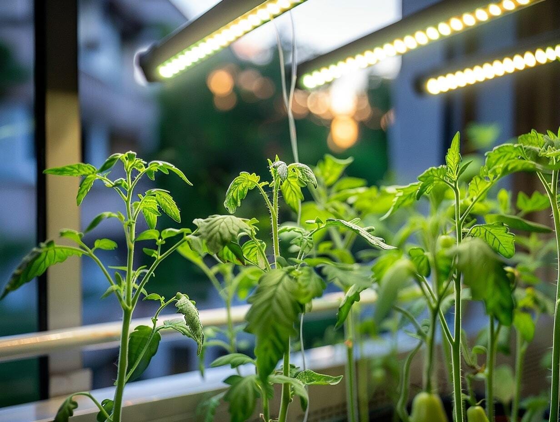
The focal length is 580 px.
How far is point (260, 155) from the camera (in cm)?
64.8
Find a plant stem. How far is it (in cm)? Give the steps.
Location: (490, 370)
Endpoints: (489, 420), (492, 317)
Apparent span = √((492 - 489)² + (420 - 317)²) = 103 px
Physical span ≈ 7.5 cm
Distance = focal length × physical span / apparent span = 580 × 7.5 / 103 = 42.2 cm
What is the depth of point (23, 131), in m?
0.507
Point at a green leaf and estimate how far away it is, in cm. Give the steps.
Location: (272, 318)
Endpoints: (264, 381), (279, 269)
Apparent span = √((279 - 264)² + (381 - 269)²) = 113 px
Physical span ≈ 6.1 cm
Distance = focal length × physical span / apparent span = 580 × 6.1 / 113 = 31.3 cm
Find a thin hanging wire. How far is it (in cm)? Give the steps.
Location: (292, 83)
Endpoints: (288, 12), (295, 162)
Apparent span = √((295 - 288)² + (162 - 12)²) = 150 px
Physical span ≈ 12.6 cm
Distance = focal length × physical span / apparent span = 580 × 12.6 / 150 = 48.7 cm
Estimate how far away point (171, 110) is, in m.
0.595
